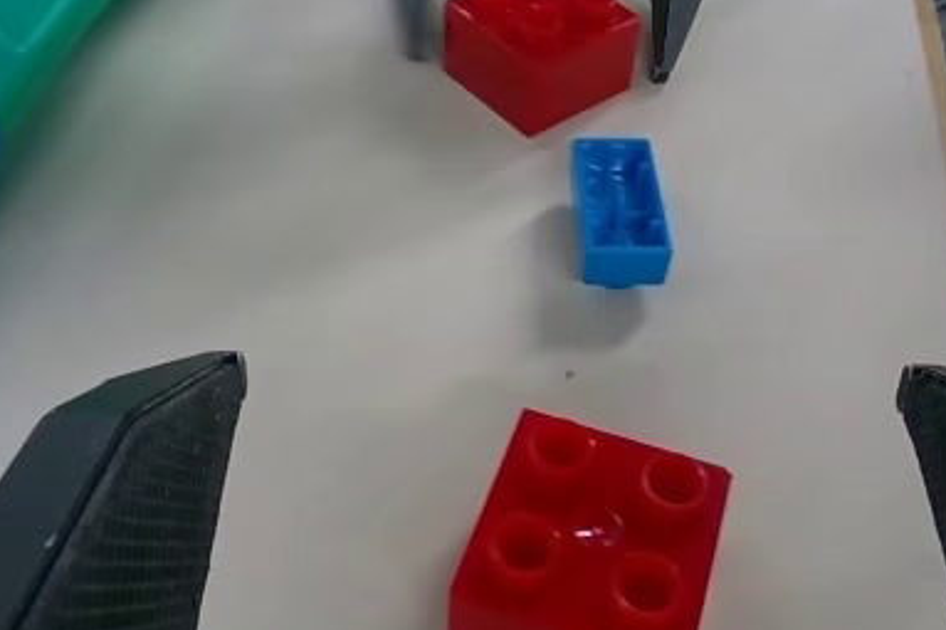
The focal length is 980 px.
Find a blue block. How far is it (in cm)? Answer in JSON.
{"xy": [623, 235], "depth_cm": 17.8}
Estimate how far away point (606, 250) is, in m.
0.174
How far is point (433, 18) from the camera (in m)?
0.239
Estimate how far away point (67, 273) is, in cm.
18.3
